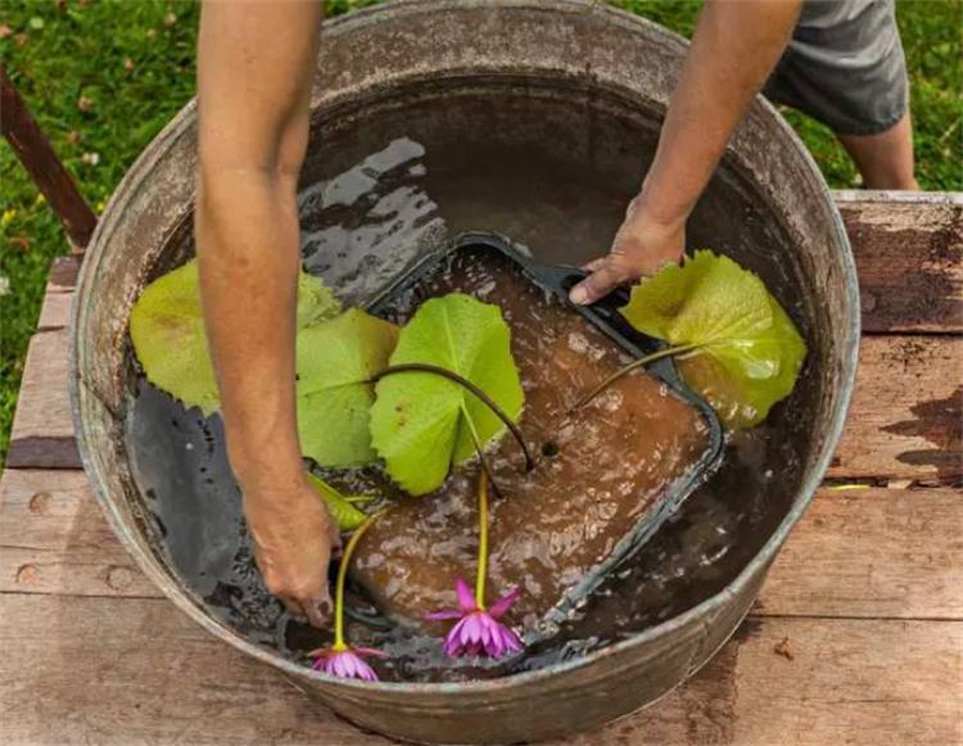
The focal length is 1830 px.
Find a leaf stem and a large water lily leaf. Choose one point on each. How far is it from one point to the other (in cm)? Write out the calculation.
Leaf stem: pixel (468, 388), depth: about 144.0 cm
Large water lily leaf: pixel (188, 339), depth: about 151.6 cm
Difference across the image: about 23.6 cm
Depth difference = 151.6 - 144.0 = 7.6 cm
Distance = sqrt(difference across the image^2 + depth difference^2) = sqrt(23.6^2 + 7.6^2) = 24.8 cm
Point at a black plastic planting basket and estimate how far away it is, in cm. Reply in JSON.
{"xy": [627, 342], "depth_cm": 155.1}
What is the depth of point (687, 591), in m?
1.434
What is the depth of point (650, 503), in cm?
147.6
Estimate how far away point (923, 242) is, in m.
1.651
